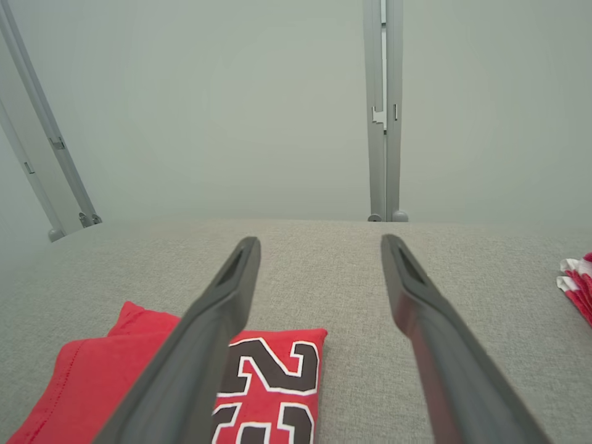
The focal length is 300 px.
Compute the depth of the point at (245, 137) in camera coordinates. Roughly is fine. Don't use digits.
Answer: eighty centimetres
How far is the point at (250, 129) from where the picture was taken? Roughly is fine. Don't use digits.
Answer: seventy-nine centimetres
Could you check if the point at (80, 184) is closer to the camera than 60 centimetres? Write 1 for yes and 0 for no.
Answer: 0
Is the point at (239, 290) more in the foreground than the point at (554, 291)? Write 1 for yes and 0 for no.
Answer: 1
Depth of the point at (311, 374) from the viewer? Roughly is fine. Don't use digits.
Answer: twenty-two centimetres
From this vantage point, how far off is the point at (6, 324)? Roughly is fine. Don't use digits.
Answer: thirty-seven centimetres
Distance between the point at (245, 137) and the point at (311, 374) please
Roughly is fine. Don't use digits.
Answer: sixty-nine centimetres
